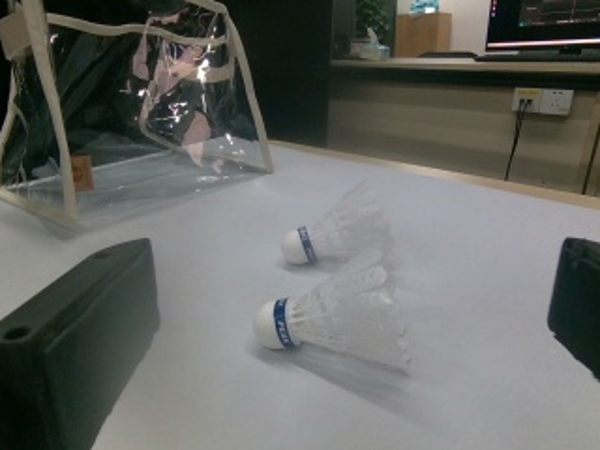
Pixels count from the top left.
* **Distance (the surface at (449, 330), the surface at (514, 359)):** 4 centimetres.
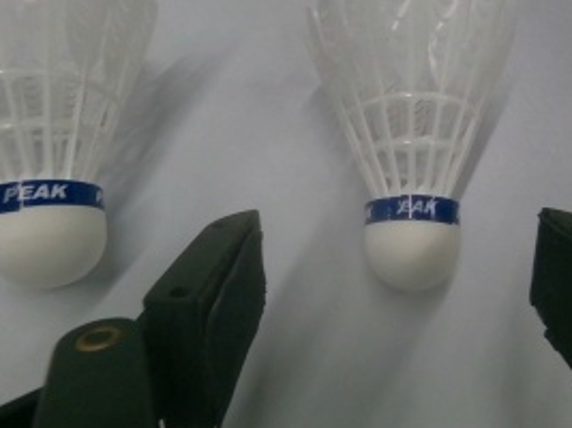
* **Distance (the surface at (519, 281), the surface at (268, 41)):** 12 centimetres.
